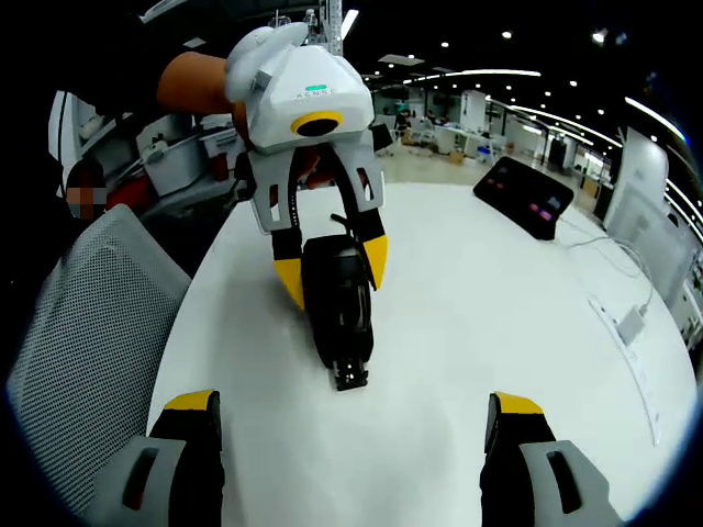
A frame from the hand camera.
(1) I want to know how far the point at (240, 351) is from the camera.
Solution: 19.3 cm
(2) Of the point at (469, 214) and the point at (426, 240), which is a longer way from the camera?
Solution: The point at (469, 214)
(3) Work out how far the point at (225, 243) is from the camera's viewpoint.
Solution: 34.1 cm
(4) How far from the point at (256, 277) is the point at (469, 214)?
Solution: 39.2 cm
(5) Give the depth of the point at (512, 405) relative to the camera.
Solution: 7.5 cm
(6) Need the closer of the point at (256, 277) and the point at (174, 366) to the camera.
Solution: The point at (174, 366)
